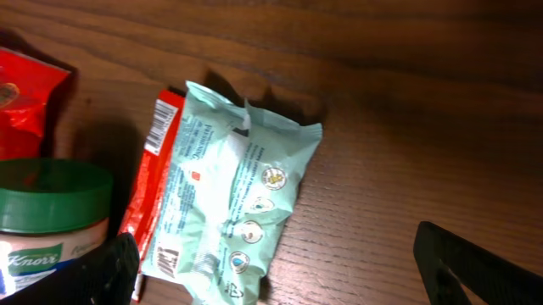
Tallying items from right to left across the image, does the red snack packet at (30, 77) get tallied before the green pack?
No
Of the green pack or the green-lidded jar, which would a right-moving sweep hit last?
The green pack
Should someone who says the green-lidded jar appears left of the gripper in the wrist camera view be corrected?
No
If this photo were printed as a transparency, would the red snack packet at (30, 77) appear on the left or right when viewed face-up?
Left
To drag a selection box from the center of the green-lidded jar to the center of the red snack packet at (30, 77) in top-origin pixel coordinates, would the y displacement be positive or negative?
Negative
